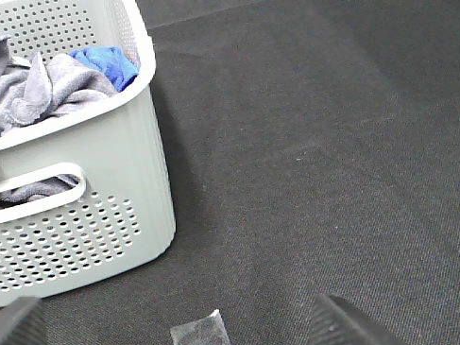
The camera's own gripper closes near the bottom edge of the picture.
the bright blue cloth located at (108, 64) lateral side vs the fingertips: left
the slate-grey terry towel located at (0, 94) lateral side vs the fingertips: left
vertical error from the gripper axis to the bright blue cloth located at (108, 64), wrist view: 3.6 cm up
